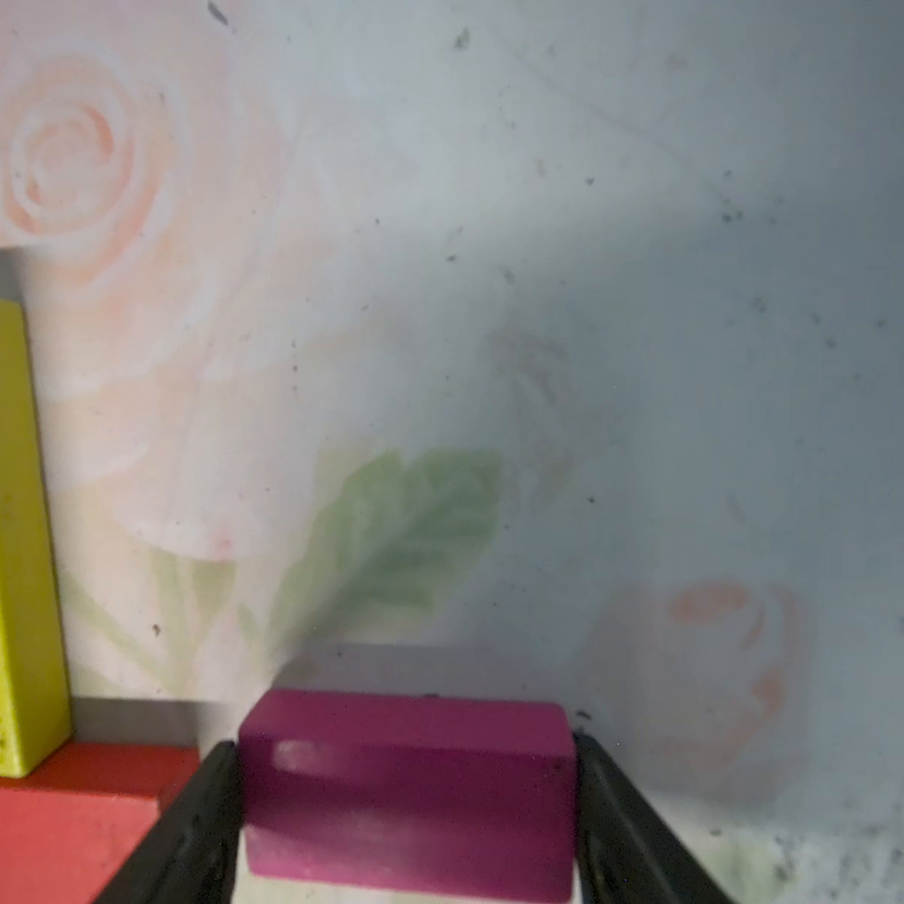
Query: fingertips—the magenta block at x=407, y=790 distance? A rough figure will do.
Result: 0.01m
